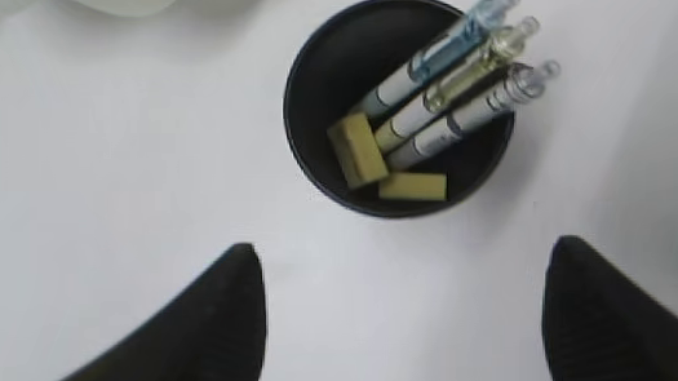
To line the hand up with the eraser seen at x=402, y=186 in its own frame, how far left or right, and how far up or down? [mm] Right 1mm; down 59mm
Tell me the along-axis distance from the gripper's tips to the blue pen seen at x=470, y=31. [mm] 115mm
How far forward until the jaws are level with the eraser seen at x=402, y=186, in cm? 16cm
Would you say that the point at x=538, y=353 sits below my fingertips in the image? Yes
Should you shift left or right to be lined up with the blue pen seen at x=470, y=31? Right
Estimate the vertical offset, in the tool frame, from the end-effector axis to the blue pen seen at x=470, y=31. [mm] Up 23mm
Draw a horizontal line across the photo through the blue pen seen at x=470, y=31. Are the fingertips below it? Yes
